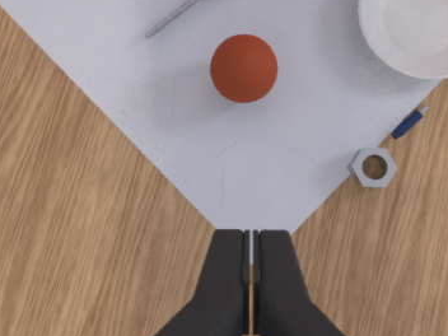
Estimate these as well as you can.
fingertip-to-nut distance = 31cm
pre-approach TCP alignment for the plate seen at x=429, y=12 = 19cm right, 7cm up
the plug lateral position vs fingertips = 16cm right
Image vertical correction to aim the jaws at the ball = up
